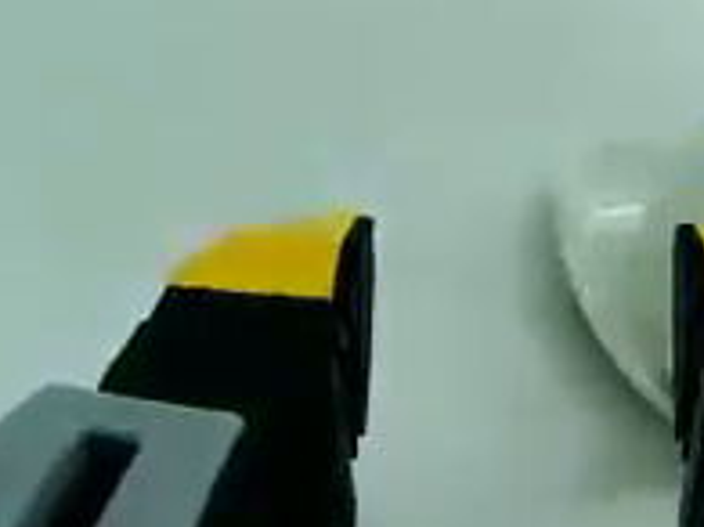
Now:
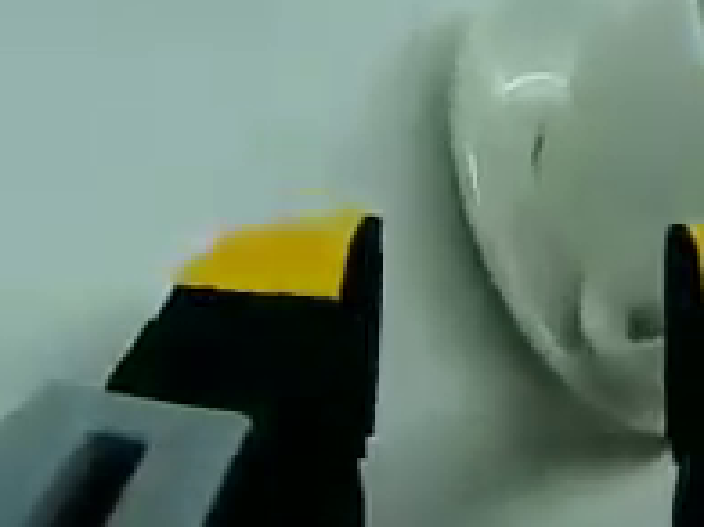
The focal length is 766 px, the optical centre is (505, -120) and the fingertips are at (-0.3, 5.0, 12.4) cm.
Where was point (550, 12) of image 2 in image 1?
[623, 165]
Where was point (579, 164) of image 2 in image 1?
[659, 272]
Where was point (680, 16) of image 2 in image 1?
out of view
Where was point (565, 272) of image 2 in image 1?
[662, 352]
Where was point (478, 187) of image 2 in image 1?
[593, 308]
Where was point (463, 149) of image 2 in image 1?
[581, 286]
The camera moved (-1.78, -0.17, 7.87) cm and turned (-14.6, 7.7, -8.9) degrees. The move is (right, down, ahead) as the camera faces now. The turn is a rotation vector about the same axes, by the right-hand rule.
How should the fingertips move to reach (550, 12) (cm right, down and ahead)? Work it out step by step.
In image 1: (623, 165)
Lens distortion: too large to triangulate
Estimated depth ≈ 24.8 cm
Right of the camera = (x - centre x) * depth / focal length = (550 - 505) * 24.8 / 766 = 1.5 cm
Down from the camera = (y - centre y) * depth / focal length = (12 - (-120)) * 24.8 / 766 = 4.3 cm
From the fingertips = (right, down, depth) - fingertips = (1.5, 4.3, 24.8) - (-0.3, 5.0, 12.4) = (1.8, -0.7, 12.4) cm
Between the fingers? no
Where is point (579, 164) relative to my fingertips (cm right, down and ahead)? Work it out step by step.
In image 1: (659, 272)
Lens distortion: too large to triangulate
Estimated depth ≈ 17.8 cm
Right of the camera ≈ 1.8 cm
Down from the camera ≈ 7.0 cm
From the fingertips = (right, down, depth) - fingertips = (1.8, 7.0, 17.8) - (-0.3, 5.0, 12.4) = (2.1, 2.0, 5.4) cm
Between the fingers? no
